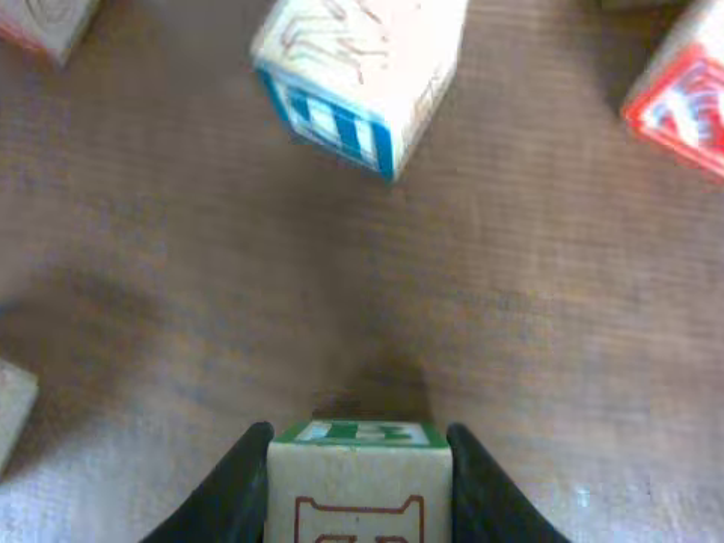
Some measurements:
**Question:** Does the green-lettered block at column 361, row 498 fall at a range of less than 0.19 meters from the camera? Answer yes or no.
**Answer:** Yes

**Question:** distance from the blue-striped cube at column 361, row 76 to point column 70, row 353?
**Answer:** About 0.093 meters

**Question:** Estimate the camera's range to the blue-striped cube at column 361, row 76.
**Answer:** About 0.086 meters

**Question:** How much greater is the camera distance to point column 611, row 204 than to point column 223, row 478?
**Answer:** About 0.040 meters

